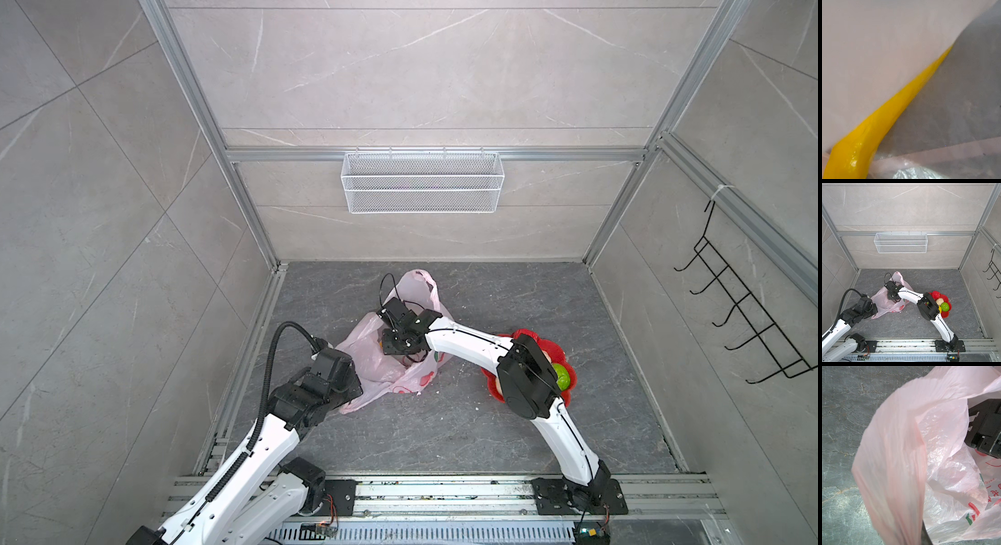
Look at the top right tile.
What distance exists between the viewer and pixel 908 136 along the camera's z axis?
12.9 cm

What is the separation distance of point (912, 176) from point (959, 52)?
9.1cm

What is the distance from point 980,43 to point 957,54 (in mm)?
15

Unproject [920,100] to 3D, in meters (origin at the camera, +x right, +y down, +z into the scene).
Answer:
(0.005, 0.008, 0.128)

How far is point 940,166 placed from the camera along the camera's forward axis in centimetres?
12.6

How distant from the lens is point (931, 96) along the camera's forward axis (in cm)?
12.7

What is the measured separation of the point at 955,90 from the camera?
125mm

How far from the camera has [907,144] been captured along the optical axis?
12.9 centimetres

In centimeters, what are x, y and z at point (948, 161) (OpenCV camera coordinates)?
(2.5, 4.8, 12.5)

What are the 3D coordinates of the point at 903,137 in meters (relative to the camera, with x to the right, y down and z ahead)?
(-0.007, 0.034, 0.130)

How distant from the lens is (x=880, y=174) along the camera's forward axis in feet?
0.433

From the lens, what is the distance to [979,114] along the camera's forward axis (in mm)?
123

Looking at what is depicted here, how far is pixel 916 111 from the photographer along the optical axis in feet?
0.422

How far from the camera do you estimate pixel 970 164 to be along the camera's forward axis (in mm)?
123

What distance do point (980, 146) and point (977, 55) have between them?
0.188ft
